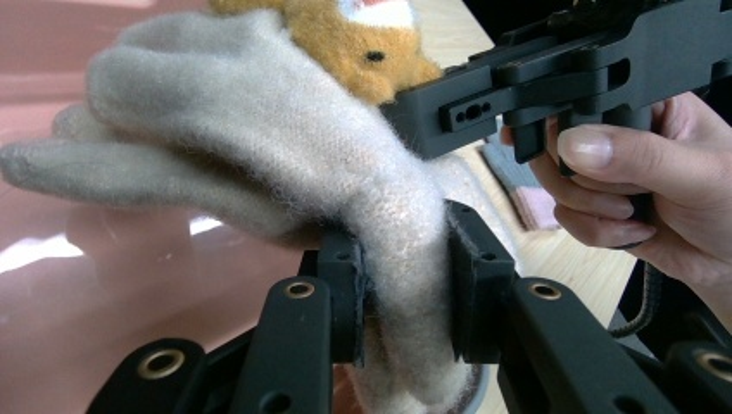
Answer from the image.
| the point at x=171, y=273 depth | 202 mm |
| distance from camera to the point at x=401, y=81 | 124 mm |
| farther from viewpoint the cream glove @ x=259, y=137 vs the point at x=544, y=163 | The point at x=544, y=163 |
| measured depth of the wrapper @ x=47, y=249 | Not visible |
